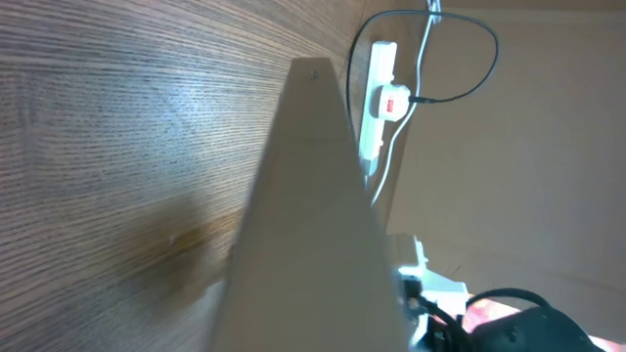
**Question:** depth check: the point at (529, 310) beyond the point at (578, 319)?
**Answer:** No

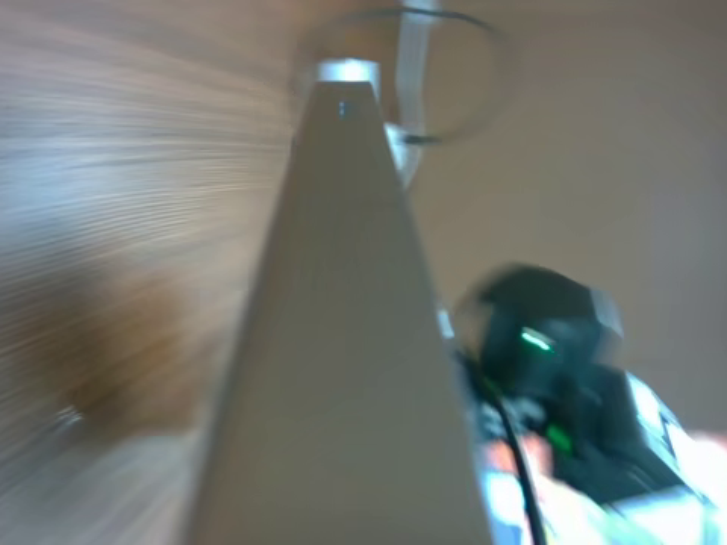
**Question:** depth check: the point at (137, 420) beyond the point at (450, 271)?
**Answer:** No

